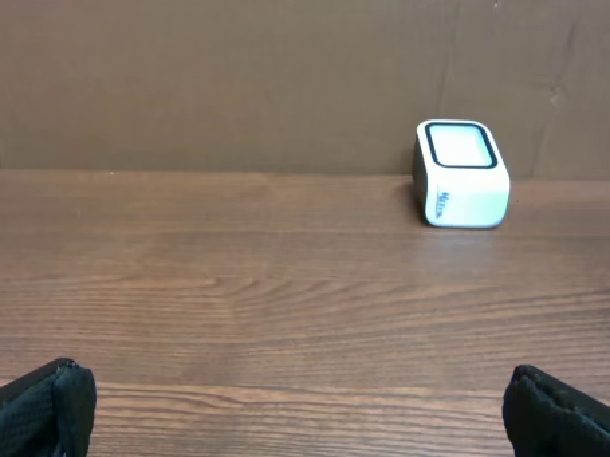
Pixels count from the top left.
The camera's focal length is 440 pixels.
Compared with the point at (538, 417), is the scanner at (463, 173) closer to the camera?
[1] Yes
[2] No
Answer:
2
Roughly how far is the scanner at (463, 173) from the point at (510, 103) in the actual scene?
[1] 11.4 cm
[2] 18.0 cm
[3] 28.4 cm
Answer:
2
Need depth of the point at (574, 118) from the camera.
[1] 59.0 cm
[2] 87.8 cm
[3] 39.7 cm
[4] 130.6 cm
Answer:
1
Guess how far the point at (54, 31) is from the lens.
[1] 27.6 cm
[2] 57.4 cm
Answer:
2
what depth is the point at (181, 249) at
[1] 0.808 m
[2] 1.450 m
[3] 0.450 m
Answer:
3
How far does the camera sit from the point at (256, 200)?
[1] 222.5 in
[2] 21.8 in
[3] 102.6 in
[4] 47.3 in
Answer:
2
